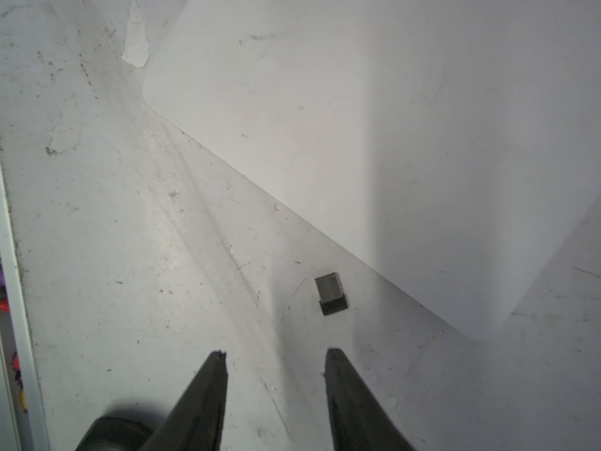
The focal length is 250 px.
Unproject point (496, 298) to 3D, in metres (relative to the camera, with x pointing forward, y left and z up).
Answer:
(0.144, -0.100, -0.035)

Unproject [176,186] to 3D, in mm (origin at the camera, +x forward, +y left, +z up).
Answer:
(129, 67, 20)

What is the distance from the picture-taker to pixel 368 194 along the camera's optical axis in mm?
129

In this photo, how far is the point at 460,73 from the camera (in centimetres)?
12.7

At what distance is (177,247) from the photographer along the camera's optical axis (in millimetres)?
133

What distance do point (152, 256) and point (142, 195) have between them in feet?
0.103

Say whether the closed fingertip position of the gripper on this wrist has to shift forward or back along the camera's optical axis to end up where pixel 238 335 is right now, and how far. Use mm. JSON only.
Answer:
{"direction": "forward", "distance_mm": 47}

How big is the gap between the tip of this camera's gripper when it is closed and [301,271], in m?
0.054

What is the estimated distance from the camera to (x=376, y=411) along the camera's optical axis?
6.9 centimetres

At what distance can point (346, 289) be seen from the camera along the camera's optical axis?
0.484ft

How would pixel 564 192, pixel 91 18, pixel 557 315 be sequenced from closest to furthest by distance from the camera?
pixel 91 18 < pixel 564 192 < pixel 557 315

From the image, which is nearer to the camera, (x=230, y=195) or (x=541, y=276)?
(x=230, y=195)

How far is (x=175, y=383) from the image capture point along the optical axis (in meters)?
0.142

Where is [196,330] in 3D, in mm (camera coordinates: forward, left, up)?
(140, 60, -56)

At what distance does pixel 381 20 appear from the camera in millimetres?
120

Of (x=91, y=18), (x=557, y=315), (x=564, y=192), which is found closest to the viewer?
(x=91, y=18)

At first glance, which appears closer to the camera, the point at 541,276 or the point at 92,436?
the point at 92,436

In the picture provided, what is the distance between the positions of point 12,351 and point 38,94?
142 mm

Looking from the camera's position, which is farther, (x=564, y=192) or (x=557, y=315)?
(x=557, y=315)

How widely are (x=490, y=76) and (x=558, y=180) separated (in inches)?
2.36

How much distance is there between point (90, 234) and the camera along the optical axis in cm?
12.6

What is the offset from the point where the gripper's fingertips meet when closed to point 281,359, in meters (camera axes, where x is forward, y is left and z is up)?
(0.052, 0.002, -0.024)

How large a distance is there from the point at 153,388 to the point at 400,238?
0.523 ft

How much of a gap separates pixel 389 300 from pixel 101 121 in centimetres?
18.1

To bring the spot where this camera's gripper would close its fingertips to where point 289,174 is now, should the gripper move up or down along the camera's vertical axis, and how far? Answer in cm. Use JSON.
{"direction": "up", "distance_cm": 7.2}

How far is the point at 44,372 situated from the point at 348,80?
22.3cm

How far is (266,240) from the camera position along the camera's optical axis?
138 millimetres
